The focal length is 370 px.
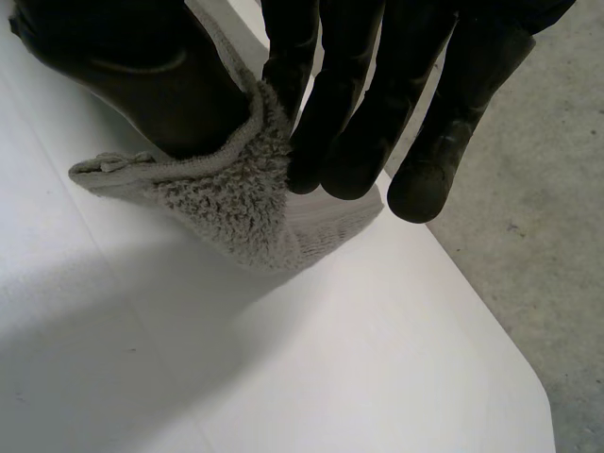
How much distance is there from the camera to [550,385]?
58.1 cm

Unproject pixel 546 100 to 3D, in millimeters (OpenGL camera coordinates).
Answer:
(354, 175, -525)

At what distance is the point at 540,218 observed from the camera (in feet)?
1.813

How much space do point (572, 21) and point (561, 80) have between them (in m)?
0.075

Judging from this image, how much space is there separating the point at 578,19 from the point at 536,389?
52.2 centimetres

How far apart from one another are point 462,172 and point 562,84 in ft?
0.570

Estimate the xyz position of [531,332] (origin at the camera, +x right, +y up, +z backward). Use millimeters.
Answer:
(369, -173, -583)

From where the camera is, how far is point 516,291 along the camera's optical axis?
23.03 inches

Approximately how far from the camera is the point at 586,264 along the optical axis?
1.747 ft

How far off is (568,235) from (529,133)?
0.160 metres

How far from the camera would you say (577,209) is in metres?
0.528

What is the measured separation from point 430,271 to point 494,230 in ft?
0.501

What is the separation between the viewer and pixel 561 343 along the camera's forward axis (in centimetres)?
56.5

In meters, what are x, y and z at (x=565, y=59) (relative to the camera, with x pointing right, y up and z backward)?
(0.367, 0.225, -0.506)

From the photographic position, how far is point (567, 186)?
0.529 metres

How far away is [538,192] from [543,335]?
0.738 feet

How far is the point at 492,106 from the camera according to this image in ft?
1.835

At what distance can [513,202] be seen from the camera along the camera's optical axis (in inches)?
22.32
